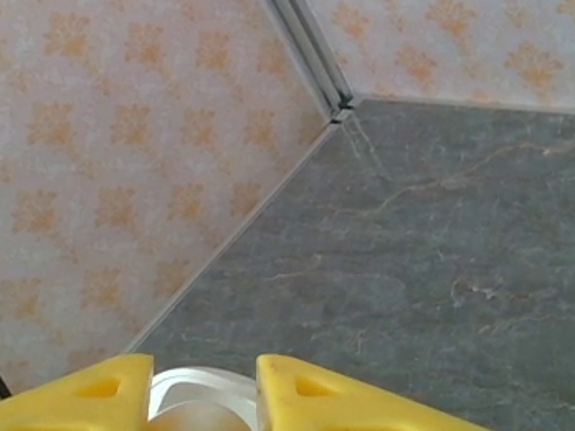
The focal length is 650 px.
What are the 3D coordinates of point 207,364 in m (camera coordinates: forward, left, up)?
(0.619, 0.076, -0.138)

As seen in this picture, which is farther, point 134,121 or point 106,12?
point 134,121

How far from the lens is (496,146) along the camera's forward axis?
2.153ft

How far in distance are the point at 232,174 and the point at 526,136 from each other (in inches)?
13.74

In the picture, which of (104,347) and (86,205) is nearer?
(86,205)

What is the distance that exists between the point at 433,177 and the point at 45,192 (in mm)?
402

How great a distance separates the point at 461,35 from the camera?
69.1cm

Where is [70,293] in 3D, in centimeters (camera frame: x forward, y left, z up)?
(70.9, 24.2, -8.7)

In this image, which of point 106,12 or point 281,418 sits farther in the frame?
point 106,12

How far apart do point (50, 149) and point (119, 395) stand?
24.91 inches

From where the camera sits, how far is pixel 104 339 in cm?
75.0

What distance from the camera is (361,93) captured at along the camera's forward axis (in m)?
0.874

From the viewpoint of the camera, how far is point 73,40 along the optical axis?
25.62 inches

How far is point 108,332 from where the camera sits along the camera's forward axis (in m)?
0.752

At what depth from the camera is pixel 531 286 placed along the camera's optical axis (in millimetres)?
525

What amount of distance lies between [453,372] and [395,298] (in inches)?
3.55

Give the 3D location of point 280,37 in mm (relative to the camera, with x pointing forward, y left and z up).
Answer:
(831, 10, 234)

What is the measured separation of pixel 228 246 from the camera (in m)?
0.736

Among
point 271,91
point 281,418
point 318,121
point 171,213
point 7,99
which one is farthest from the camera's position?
point 318,121

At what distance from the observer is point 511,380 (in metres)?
0.478

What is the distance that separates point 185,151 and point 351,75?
0.821ft

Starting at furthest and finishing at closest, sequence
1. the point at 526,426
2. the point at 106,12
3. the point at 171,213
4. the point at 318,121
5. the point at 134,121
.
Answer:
1. the point at 318,121
2. the point at 171,213
3. the point at 134,121
4. the point at 106,12
5. the point at 526,426

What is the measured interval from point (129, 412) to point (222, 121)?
74.1 centimetres
